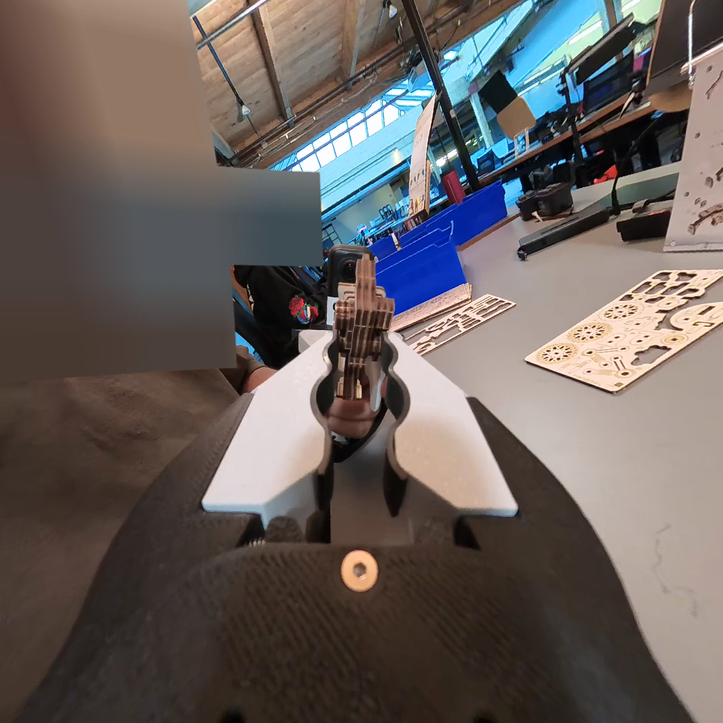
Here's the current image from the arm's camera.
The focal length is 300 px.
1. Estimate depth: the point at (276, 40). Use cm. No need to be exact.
382 cm
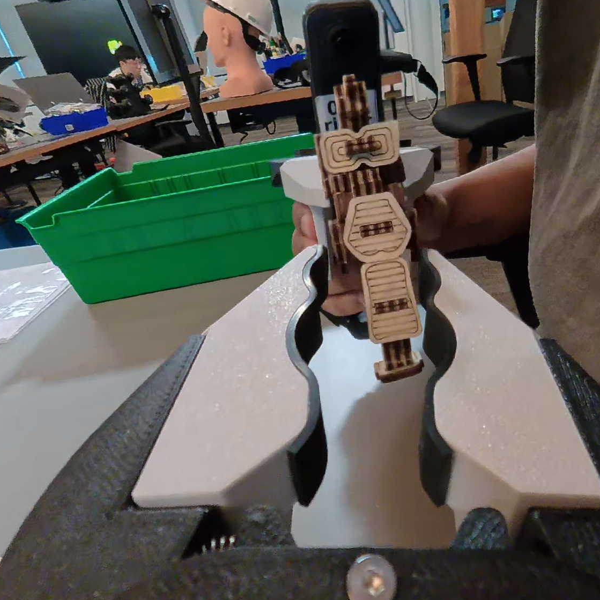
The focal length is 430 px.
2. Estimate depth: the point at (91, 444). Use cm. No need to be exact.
8 cm
